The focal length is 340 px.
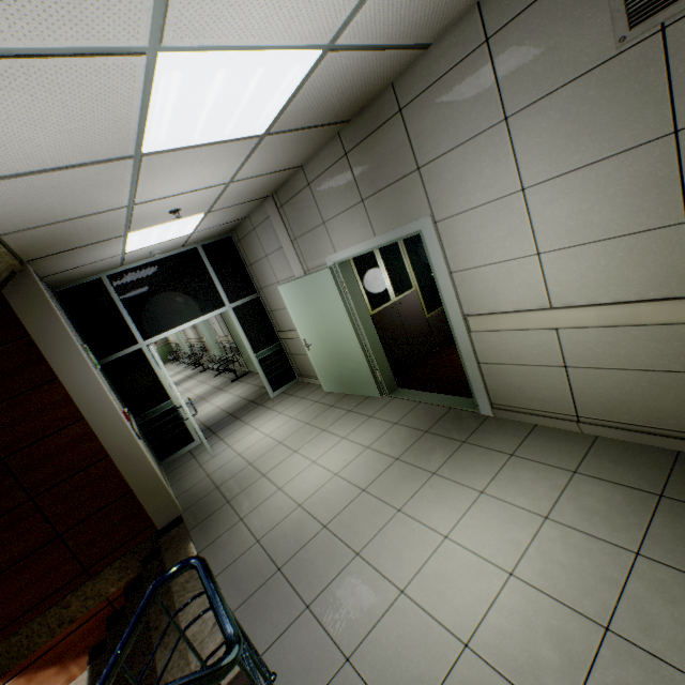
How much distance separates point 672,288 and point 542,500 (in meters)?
1.65

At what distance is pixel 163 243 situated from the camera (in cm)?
517

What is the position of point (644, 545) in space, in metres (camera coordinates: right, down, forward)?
(1.77, 1.19, 2.00)

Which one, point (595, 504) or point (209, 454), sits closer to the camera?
point (595, 504)

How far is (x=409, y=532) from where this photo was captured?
2715 mm

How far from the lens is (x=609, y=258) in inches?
90.0

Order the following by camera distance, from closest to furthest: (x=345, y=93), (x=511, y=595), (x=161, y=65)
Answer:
(x=161, y=65) → (x=511, y=595) → (x=345, y=93)

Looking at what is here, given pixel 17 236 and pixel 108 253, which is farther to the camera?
pixel 108 253

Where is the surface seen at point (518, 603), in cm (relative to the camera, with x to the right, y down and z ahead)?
(102, 150, 198)

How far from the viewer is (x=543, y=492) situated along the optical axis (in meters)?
2.58

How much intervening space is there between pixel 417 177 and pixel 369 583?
3.31 metres

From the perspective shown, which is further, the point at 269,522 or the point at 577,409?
the point at 269,522

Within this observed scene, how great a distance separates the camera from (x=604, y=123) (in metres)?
2.01

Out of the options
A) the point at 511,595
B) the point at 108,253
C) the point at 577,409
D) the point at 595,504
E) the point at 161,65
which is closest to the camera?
the point at 161,65

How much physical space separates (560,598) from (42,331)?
4.87 metres

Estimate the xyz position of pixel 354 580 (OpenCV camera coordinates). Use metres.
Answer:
(0.09, 1.75, 2.51)

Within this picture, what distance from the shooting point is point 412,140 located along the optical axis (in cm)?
296

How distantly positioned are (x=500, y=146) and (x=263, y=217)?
12.7 feet

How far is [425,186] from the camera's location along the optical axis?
307 centimetres

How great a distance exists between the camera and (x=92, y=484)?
3787 millimetres

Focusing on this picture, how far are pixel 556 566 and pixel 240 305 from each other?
6.06 m

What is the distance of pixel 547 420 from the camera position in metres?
3.19

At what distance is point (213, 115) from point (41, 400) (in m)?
3.37
